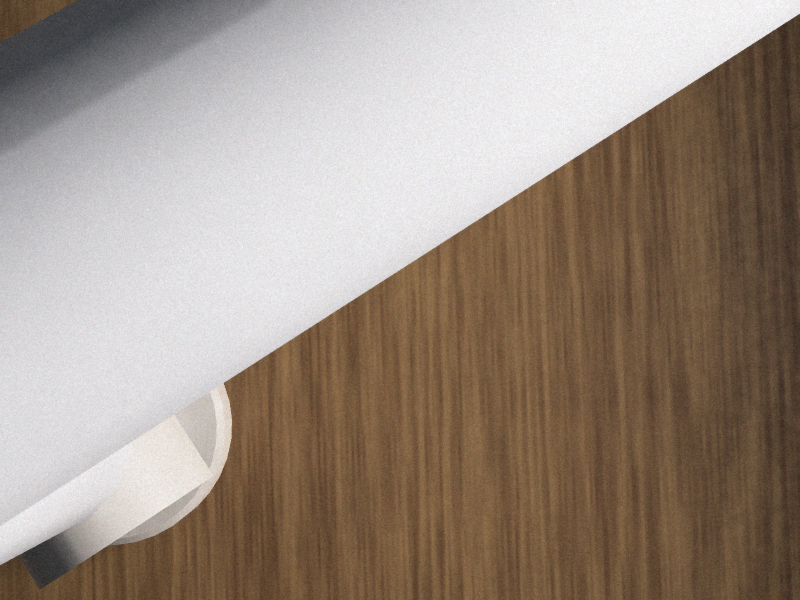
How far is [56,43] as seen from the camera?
0.621 feet

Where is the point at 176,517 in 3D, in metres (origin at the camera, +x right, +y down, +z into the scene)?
(-0.129, 0.126, 0.627)

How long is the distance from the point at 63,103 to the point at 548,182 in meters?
0.511

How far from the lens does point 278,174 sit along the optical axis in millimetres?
187

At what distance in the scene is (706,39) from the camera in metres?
0.221

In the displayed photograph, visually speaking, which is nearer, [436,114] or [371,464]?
[436,114]

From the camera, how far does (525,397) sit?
0.664 meters

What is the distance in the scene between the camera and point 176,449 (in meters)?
0.539

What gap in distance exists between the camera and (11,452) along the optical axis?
0.186 m

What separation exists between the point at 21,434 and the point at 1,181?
0.043 metres

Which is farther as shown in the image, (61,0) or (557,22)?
(61,0)

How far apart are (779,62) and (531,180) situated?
1.666 ft

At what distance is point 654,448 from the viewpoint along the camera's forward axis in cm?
66.3

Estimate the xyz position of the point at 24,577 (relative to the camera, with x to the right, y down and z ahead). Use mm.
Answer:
(-228, 169, 659)

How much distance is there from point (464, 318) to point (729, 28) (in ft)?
1.473

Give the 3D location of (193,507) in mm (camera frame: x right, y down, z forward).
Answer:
(-120, 121, 630)

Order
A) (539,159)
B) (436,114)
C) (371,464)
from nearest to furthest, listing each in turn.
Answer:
(436,114)
(539,159)
(371,464)

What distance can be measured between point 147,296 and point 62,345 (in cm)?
1.6

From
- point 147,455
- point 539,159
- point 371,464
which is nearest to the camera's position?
point 539,159

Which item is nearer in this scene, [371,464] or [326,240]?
[326,240]

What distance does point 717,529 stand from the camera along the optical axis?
26.00 inches

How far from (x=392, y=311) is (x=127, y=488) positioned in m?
0.214

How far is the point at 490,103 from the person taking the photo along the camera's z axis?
0.199m
